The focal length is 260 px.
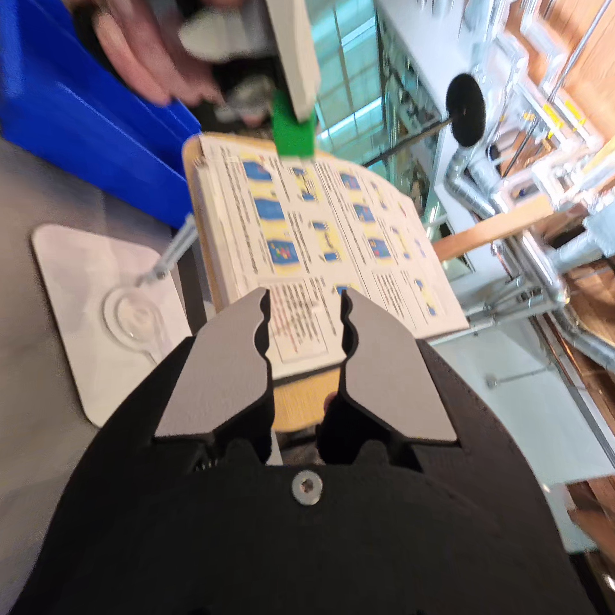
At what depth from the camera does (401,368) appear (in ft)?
0.27

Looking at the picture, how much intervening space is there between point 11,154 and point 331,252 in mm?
354

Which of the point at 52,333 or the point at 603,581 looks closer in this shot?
the point at 52,333

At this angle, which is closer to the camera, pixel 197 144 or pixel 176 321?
pixel 197 144

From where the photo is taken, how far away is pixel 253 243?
0.27 m

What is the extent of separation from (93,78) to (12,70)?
0.606ft

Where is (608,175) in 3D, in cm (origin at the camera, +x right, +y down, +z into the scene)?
(190.8, -83.5, 163.5)

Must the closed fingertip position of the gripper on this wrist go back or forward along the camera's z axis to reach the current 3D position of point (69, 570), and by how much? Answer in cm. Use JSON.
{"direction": "back", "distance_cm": 10.2}

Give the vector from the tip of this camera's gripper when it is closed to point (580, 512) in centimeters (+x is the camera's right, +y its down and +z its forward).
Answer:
(517.1, 388.1, 474.2)

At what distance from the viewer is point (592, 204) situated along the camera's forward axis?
188.8 centimetres

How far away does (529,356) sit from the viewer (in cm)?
371.5

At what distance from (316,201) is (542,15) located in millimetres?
4159

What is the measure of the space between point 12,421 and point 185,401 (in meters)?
0.24

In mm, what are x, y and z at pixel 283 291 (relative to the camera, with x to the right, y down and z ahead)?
(-24, -16, 262)

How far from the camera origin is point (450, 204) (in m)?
3.82

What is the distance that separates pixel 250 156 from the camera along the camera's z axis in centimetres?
31.7

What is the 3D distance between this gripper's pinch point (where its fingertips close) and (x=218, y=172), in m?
0.22

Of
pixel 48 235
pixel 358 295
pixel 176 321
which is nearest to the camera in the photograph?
pixel 358 295

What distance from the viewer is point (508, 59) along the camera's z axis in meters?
2.30

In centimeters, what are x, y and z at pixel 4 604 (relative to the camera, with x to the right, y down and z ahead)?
(-19.2, 18.8, 16.3)

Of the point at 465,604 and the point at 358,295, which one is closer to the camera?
the point at 465,604

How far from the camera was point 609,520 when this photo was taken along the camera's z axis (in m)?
4.28

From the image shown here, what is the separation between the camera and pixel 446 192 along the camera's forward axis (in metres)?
3.88

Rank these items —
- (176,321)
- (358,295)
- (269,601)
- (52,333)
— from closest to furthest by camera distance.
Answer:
1. (269,601)
2. (358,295)
3. (52,333)
4. (176,321)

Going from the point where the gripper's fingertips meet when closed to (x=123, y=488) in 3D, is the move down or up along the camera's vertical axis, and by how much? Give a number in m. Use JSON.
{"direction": "down", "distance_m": 0.045}

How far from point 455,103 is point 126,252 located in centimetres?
205.9

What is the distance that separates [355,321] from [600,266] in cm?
438.3
